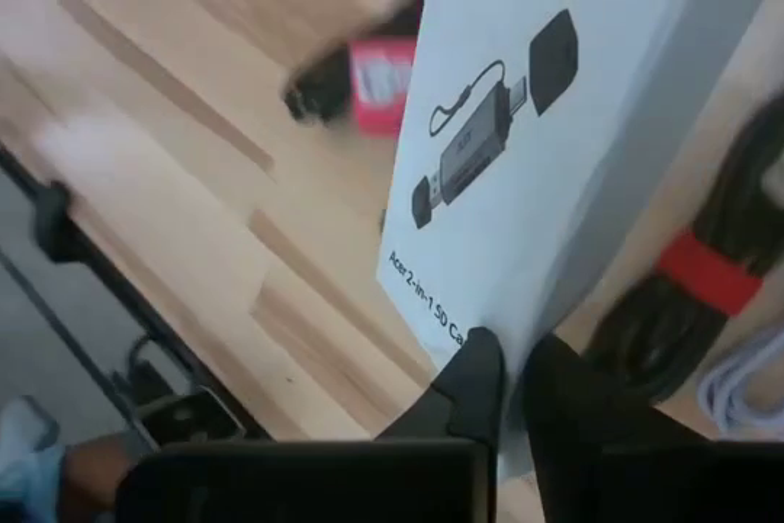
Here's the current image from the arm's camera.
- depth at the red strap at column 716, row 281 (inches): 6
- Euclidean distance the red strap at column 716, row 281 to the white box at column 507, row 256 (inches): 3
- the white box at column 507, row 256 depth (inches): 4
